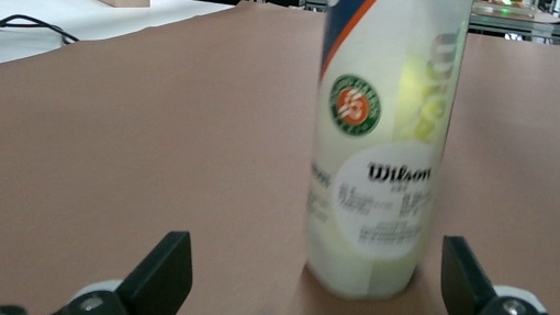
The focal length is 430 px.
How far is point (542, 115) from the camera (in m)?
0.592
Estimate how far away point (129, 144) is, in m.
0.391
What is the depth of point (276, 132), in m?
0.452
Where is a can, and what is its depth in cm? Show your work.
Pixel: (389, 82)
Edges: (318, 82), (451, 109)
Apparent span = √((451 - 318)² + (109 - 82)²) = 136 px
Actual span ≈ 6.7 cm
Depth = focal length · actual span / apparent span = 430 · 6.7 / 136 = 21.2 cm
